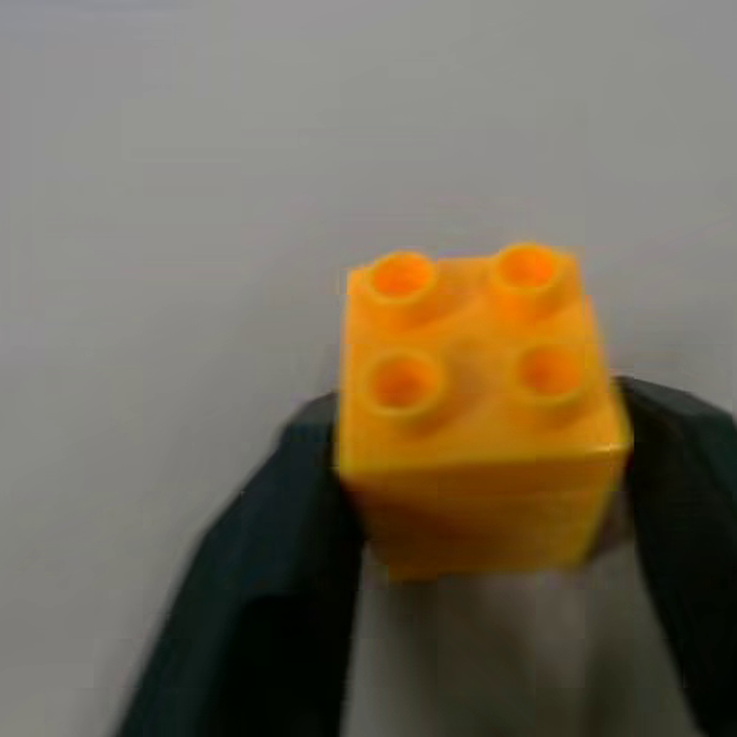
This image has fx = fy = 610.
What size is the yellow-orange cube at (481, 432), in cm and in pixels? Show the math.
Actual size ≈ 4.6 cm
Edges: (469, 258), (492, 570)
Size in the image = sqrt((492 - 469)^2 + (570 - 258)^2) = 313 px
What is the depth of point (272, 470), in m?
0.071
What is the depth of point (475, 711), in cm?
8.2
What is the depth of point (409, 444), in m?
0.070
